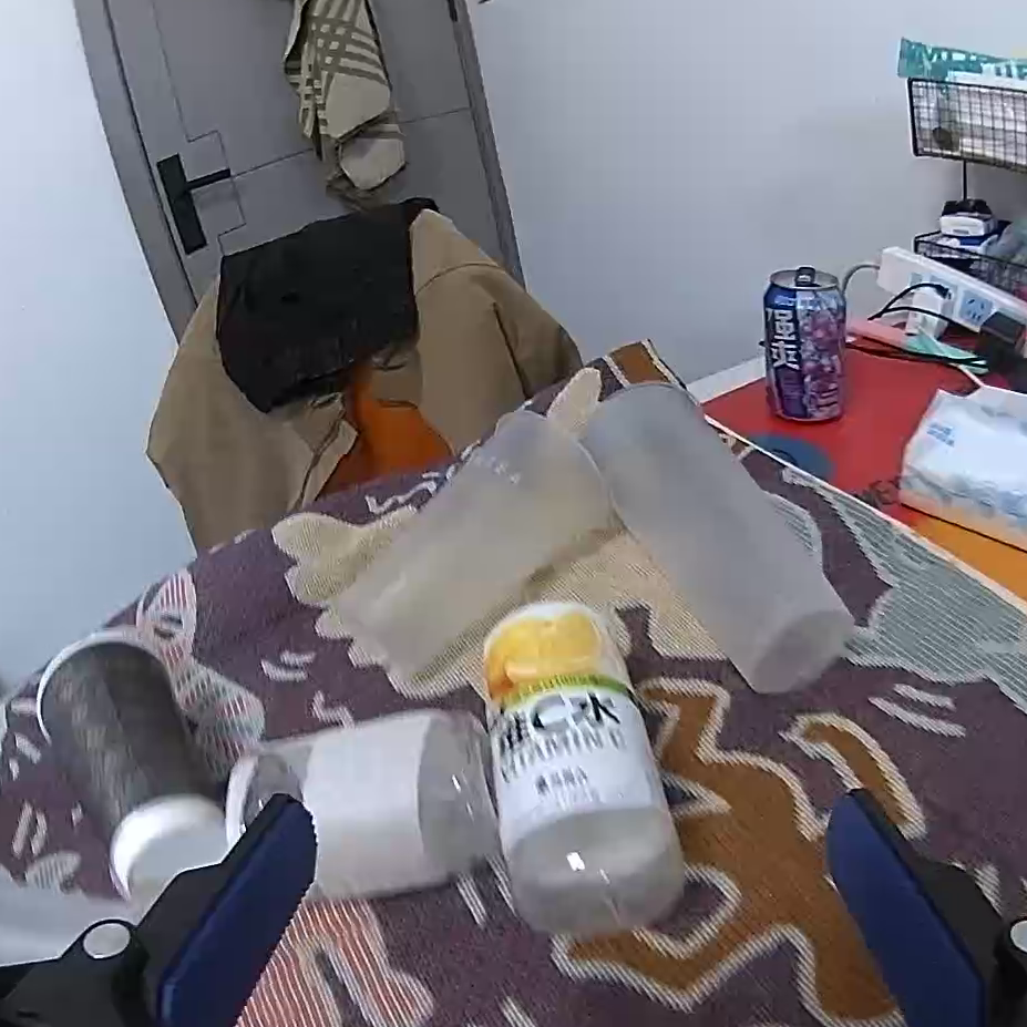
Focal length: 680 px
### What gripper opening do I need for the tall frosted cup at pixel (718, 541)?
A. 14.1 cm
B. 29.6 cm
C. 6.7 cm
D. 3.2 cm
C

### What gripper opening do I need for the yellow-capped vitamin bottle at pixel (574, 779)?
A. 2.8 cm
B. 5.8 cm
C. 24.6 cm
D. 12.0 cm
B

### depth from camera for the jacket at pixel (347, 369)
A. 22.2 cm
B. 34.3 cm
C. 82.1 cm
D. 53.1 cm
C

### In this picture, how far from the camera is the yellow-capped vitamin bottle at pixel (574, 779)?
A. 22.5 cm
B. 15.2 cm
A

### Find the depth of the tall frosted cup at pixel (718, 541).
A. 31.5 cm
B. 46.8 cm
A

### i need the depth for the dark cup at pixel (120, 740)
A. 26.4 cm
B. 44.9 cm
A

